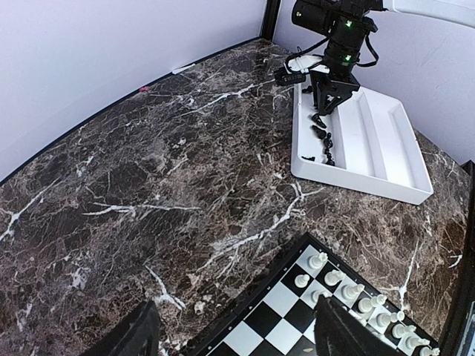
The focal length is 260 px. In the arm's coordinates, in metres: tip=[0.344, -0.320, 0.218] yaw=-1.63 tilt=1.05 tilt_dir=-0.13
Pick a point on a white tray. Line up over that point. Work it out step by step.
White tray: pixel (376, 153)
Spot straight below the gripper: (217, 330)
Offset right in the picture ~ 0.284 m
Offset up in the picture ~ 0.269 m
Picture right, in the arm's axes = (cos(yaw), sin(yaw)) = (cos(-1.63), sin(-1.63)) = (-0.059, -0.998)
Picture up, in the arm's axes = (-sin(yaw), cos(yaw)) = (0.998, -0.059)
Move = offset right * picture right + offset up * picture up = 0.284 * (-0.059, -0.998) + 0.269 * (0.998, -0.059) = (0.252, -0.299) m
Goal = tip + move = (0.344, -0.320) + (0.252, -0.299) = (0.596, -0.619) m
Length of the move = sqrt(0.252**2 + (-0.299)**2) = 0.391 m
Lined up to begin with (within 0.02 m)? 0.391 >= 0.02, so no
